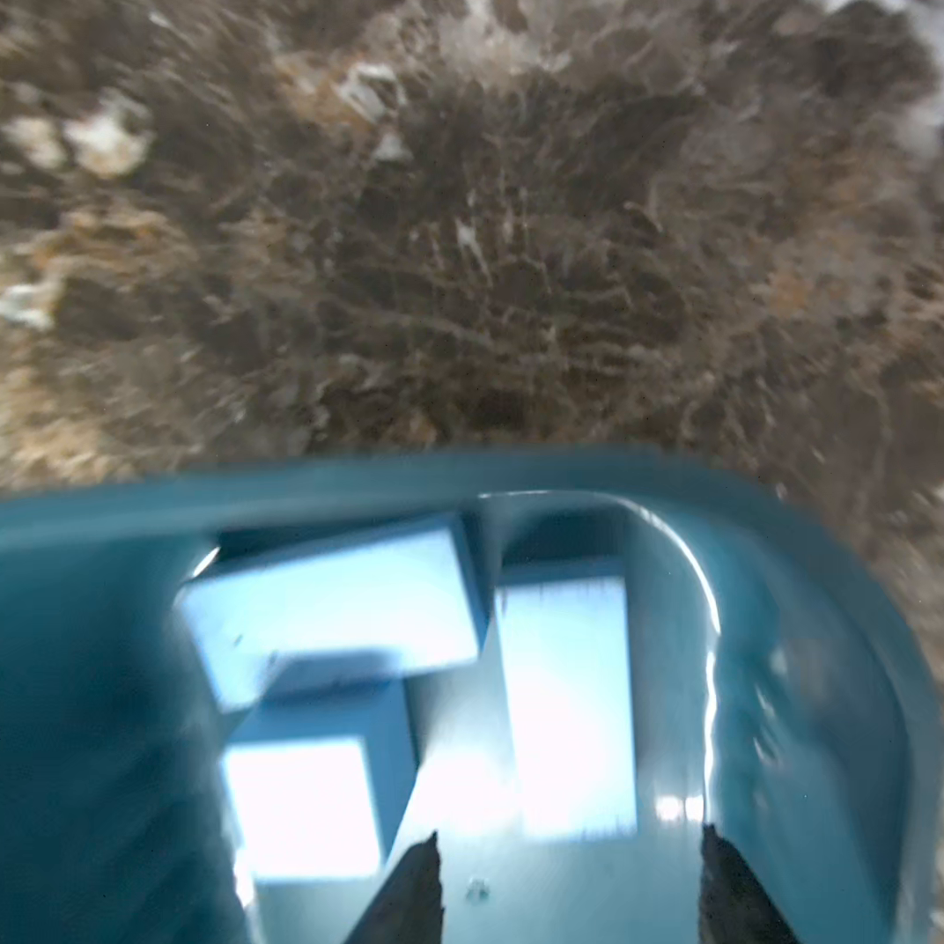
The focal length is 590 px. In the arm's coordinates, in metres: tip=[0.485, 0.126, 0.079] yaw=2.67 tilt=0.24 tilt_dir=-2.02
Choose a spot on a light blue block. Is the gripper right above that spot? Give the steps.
Light blue block: pixel (318, 758)
Where the gripper would land: (565, 727)
Offset right in the image ≈ -0.051 m
Offset up in the image ≈ 0.002 m
Image right, in the arm's axes = (cos(yaw), sin(yaw)) = (cos(2.67), sin(2.67)) = (-0.891, 0.454)
Image up, in the arm's axes = (-sin(yaw), cos(yaw)) = (-0.454, -0.891)
Move = offset right * image right + offset up * image up = -0.051 * (-0.891, 0.454) + 0.002 * (-0.454, -0.891) = (0.045, -0.025) m
New position = tip + move = (0.485, 0.126) + (0.045, -0.025) = (0.530, 0.101) m
Distance to move = sqrt(0.045^2 + (-0.025)^2) = 0.051 m
Lined up (within 0.02 m)? 0.051 >= 0.02, so no
